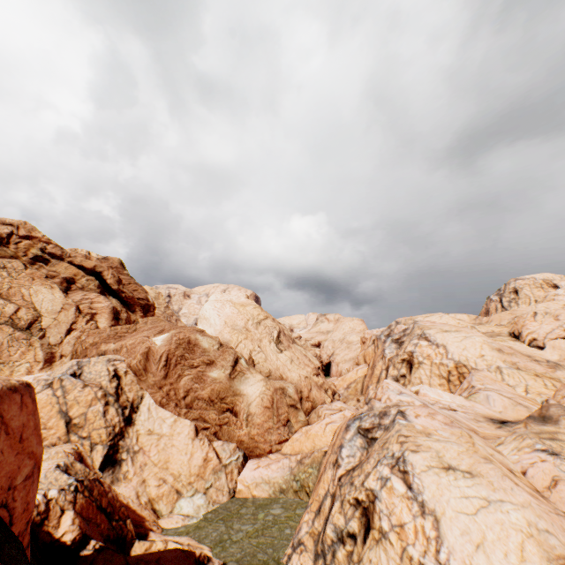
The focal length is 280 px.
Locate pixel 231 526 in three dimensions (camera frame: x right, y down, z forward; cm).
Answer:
(-323, 1554, 1798)

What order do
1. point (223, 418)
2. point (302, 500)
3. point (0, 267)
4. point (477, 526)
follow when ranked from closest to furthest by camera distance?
point (477, 526)
point (302, 500)
point (223, 418)
point (0, 267)

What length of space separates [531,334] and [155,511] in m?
48.3

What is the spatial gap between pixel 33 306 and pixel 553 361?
57.7m

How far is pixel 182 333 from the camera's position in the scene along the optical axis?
28812mm

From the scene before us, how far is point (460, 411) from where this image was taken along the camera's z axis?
2106 cm

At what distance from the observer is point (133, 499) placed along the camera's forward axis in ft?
63.4

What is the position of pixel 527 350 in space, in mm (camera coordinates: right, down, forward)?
(32303, 9021, 37250)

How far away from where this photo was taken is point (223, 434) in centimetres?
2616

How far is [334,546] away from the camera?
1245cm

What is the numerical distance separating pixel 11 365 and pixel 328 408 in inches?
1229

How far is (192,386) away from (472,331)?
3219cm

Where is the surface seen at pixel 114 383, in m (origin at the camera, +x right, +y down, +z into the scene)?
(-14.51, 8.72, 24.38)

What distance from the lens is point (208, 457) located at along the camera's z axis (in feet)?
77.4

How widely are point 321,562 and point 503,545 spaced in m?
7.81

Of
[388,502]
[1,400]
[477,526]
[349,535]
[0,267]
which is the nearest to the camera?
[1,400]

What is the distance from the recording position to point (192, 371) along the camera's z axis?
27.3m

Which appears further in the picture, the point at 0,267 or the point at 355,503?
the point at 0,267

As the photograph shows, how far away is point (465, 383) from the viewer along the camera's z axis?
27922 mm

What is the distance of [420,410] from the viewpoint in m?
15.3

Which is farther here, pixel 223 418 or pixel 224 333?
pixel 224 333

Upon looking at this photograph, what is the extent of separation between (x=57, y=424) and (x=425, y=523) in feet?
81.3
